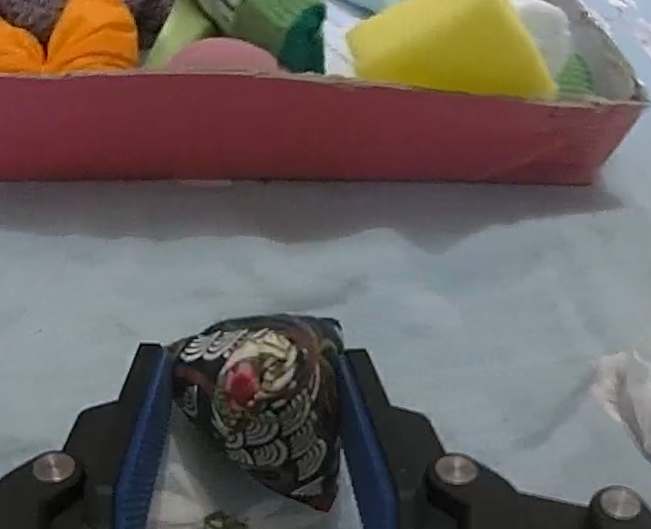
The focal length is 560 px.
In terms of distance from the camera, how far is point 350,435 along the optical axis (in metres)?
0.10

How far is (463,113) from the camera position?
17.9 centimetres

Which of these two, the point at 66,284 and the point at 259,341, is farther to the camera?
the point at 66,284

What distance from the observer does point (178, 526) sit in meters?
0.12

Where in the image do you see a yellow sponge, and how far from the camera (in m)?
(454, 43), 0.159 m

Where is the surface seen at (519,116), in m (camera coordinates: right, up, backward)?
(0.071, 0.051, -0.187)

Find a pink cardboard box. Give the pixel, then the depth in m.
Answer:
(272,134), 0.171 m

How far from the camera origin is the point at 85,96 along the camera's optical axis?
0.14 meters

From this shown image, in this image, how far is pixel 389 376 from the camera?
0.515ft

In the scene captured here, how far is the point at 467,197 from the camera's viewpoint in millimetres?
209

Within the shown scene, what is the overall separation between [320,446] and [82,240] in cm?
9.6

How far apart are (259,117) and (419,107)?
5.1cm

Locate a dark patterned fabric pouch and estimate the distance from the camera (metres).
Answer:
(263, 417), 0.102 metres

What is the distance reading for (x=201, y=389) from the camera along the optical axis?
0.357 ft

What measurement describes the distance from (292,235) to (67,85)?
3.26 inches

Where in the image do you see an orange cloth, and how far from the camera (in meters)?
(60,42), 0.163 meters

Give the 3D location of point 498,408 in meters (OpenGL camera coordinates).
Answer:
(0.053, -0.043, -0.160)

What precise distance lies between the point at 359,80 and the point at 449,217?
6.5 cm

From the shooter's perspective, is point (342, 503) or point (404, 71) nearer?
point (342, 503)

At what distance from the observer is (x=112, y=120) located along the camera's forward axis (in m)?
0.15

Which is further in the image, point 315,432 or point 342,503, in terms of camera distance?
point 342,503
